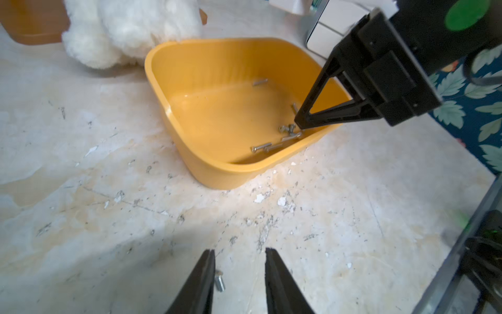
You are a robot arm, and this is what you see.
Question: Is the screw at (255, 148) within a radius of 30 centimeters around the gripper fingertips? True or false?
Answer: true

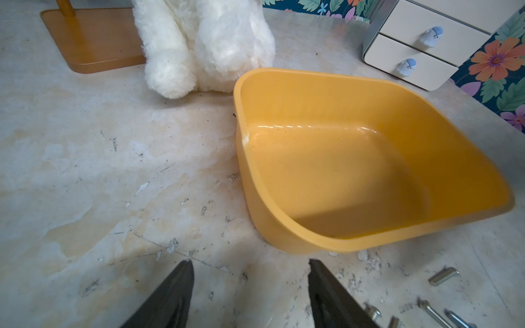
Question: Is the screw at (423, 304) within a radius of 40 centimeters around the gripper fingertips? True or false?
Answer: true

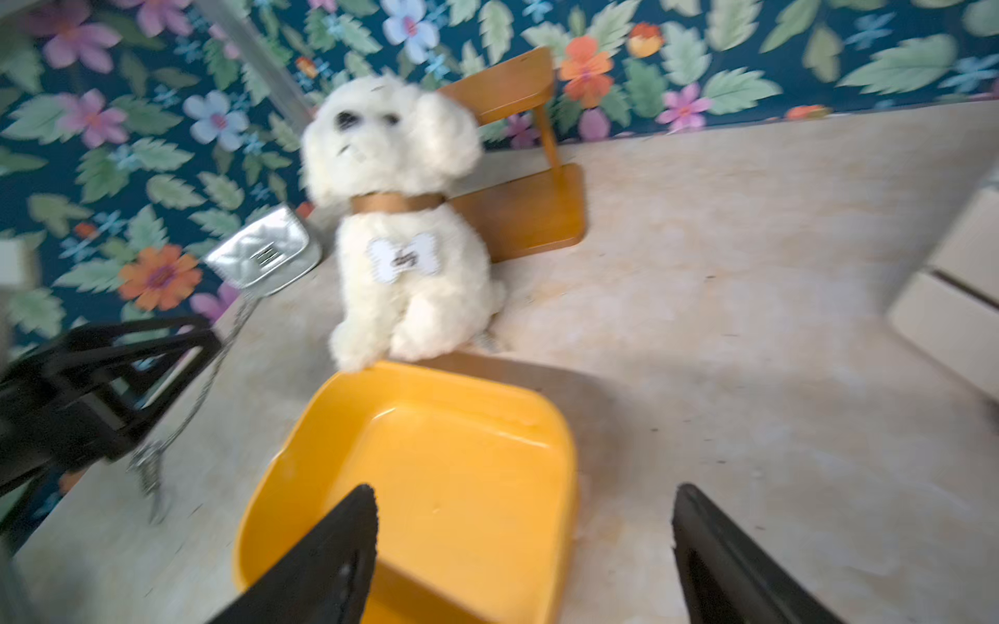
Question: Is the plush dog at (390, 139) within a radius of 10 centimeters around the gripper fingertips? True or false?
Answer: false

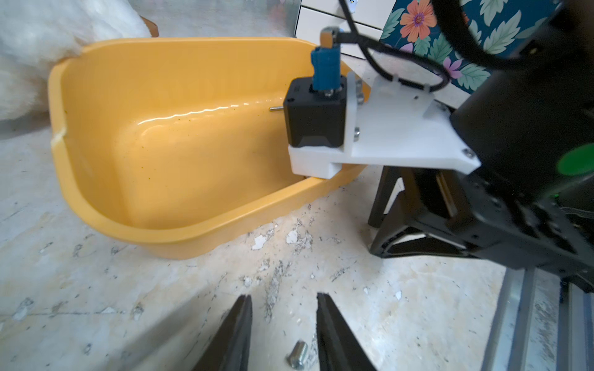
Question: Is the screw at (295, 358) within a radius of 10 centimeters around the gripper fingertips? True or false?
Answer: true

